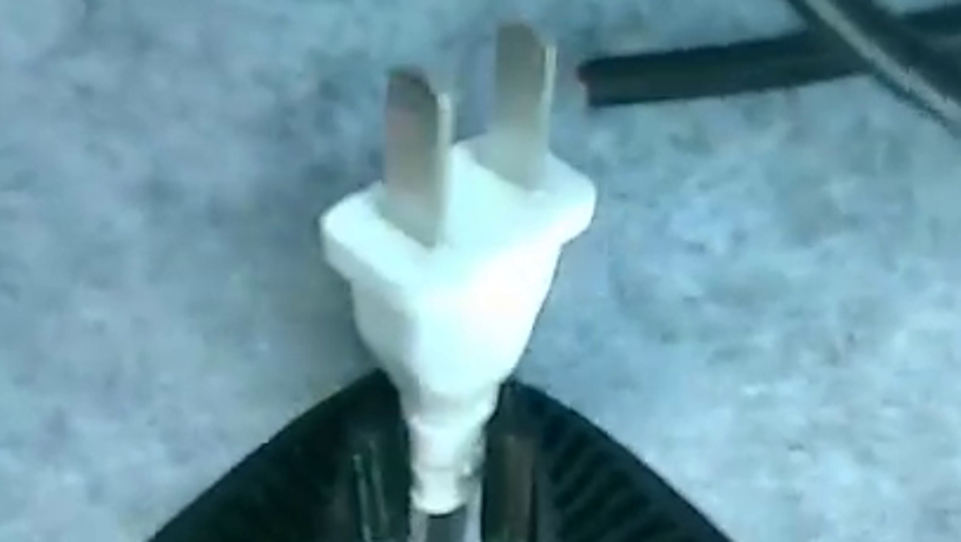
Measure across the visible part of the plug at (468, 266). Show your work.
Actual size ≈ 2.1 cm
Endpoints: (332, 207), (546, 300)
Size in pixels = sqrt((546 - 332)^2 + (300 - 207)^2) = 233 px
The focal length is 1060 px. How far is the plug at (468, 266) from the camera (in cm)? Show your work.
Distance = focal length * actual size / size in pixels = 1060 * 2.1 / 233 = 9.6 cm
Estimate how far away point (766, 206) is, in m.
0.10
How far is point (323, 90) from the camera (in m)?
0.10
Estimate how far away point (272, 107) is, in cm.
10.4
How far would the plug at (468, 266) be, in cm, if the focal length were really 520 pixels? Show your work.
Distance = focal length * actual size / size in pixels = 520 * 2.1 / 233 = 4.7 cm
